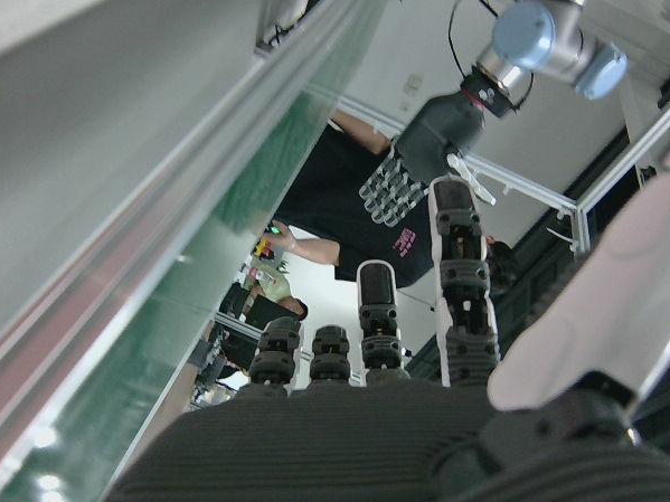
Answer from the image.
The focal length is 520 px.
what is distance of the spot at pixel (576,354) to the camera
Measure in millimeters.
74 millimeters

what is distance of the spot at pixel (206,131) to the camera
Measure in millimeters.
388 millimeters

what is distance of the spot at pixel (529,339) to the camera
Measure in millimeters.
81 millimeters

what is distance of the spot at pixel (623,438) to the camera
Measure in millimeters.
67 millimeters

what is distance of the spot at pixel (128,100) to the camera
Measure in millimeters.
611 millimeters

